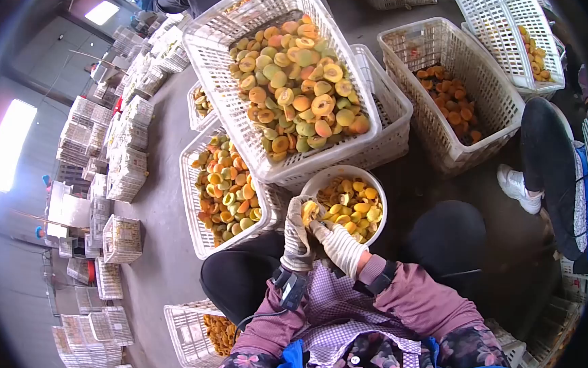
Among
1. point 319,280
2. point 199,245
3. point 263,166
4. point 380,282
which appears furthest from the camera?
point 199,245

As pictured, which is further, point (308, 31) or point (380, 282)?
point (308, 31)

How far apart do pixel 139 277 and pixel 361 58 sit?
88.41 inches

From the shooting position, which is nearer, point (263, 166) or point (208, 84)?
point (208, 84)

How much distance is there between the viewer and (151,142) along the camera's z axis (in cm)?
178.2

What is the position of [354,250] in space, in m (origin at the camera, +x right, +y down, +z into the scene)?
(0.100, 0.109, 0.321)

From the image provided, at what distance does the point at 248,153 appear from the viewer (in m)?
0.55

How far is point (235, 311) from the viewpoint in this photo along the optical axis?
0.38 metres

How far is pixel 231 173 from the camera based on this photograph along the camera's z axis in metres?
0.76

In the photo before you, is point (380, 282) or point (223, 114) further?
point (223, 114)

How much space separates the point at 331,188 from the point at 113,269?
2.51 meters

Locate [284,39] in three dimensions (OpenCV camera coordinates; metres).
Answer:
(-0.029, -0.447, 0.534)

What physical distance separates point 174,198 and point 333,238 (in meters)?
1.30

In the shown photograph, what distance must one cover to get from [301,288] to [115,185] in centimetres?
217.5

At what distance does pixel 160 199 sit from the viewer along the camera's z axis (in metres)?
1.37

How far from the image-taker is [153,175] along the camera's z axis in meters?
1.54

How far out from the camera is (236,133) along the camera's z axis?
52.5cm

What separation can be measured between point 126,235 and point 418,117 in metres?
2.13

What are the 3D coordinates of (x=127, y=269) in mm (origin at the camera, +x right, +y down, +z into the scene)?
(-1768, 897, 1540)

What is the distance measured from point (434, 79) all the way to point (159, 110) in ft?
8.10

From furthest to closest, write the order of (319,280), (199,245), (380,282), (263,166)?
(199,245) → (263,166) → (319,280) → (380,282)

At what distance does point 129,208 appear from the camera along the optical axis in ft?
5.54

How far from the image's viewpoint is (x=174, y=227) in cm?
121.7
